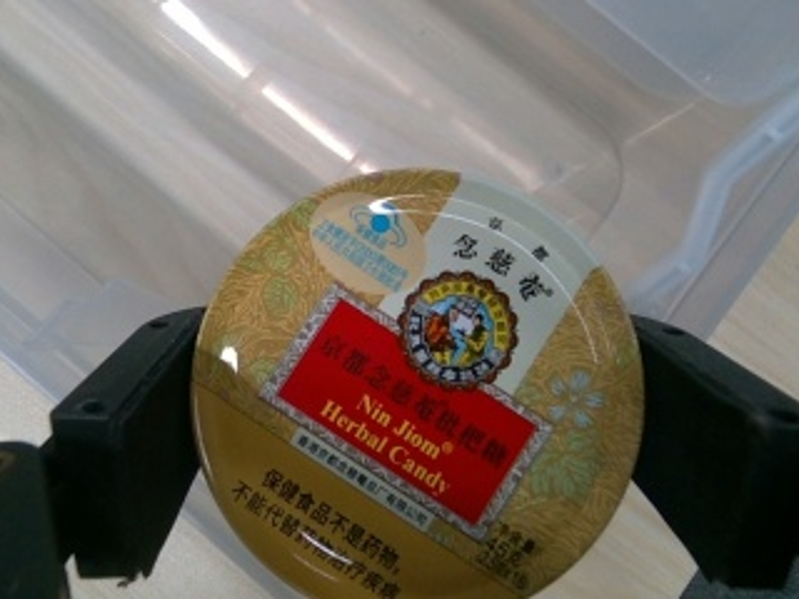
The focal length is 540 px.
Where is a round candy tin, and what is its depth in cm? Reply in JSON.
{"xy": [420, 375], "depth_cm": 7.9}
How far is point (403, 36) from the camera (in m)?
0.222
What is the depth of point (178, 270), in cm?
20.5
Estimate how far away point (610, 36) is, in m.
0.227
